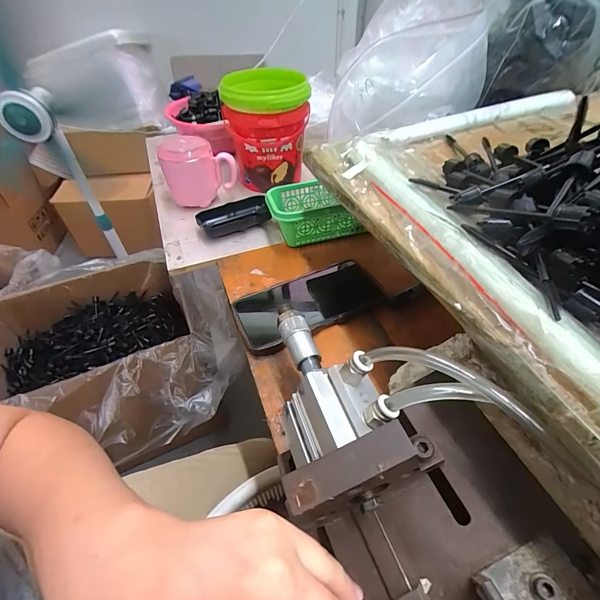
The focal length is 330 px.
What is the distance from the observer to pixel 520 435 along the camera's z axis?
0.223 meters

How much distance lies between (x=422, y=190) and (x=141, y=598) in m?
0.295

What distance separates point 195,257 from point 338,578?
38.4cm

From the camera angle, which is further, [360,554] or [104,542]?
[360,554]

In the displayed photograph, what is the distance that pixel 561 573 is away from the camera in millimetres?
168

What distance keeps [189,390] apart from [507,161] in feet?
2.096

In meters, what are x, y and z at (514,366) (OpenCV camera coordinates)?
(0.112, 0.035, 0.171)

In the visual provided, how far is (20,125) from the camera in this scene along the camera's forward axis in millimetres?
761

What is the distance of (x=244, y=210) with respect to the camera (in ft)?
1.667

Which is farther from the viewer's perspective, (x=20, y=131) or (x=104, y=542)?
(x=20, y=131)

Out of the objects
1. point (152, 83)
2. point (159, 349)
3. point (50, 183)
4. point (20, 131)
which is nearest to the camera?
point (159, 349)

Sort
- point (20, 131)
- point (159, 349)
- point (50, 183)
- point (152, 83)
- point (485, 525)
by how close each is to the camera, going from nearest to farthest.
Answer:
point (485, 525) → point (159, 349) → point (20, 131) → point (152, 83) → point (50, 183)

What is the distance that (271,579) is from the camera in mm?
123

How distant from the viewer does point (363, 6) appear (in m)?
1.470

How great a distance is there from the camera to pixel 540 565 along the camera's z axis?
0.564ft

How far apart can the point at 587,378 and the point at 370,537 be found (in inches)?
6.03

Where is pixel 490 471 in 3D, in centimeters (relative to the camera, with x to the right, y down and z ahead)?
(12.2, 10.9, 20.8)

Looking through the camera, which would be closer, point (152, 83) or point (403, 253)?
point (403, 253)

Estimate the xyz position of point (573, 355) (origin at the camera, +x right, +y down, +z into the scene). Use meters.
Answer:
(0.126, 0.026, 0.151)

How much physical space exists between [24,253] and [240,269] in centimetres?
86.2

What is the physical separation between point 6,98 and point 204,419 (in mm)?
817

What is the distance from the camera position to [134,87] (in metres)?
1.346

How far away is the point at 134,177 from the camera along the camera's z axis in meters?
1.461
